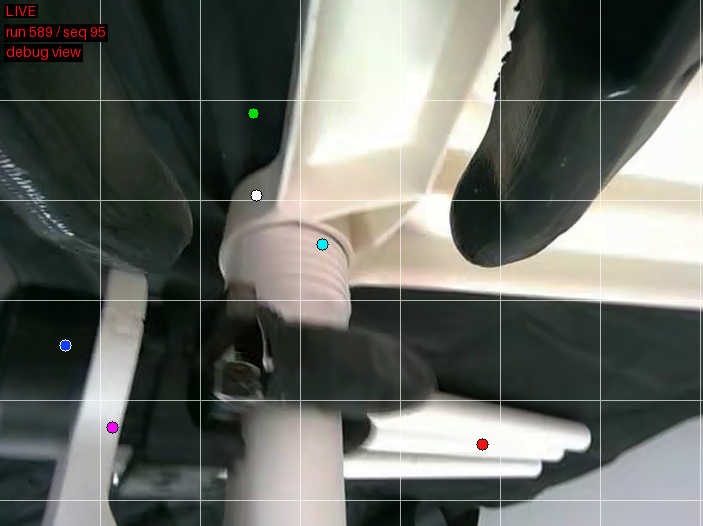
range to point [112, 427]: 0.125 m
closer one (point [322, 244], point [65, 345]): point [65, 345]
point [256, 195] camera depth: 0.205 m
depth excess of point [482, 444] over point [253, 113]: 0.160 m
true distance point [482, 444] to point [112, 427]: 0.298 m
